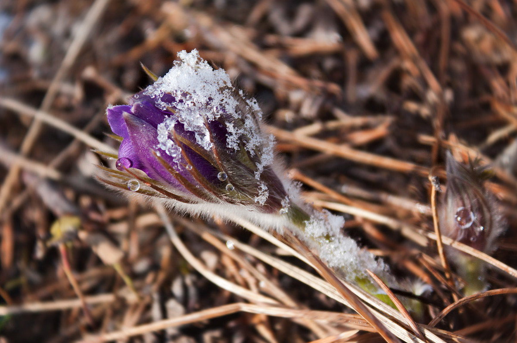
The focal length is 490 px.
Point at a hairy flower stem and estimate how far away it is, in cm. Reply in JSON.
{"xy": [320, 245], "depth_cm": 9.1}
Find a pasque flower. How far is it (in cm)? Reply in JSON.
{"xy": [219, 162], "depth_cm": 8.0}
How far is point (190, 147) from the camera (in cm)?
7.9
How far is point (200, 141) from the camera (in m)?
0.079
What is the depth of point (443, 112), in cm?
12.2
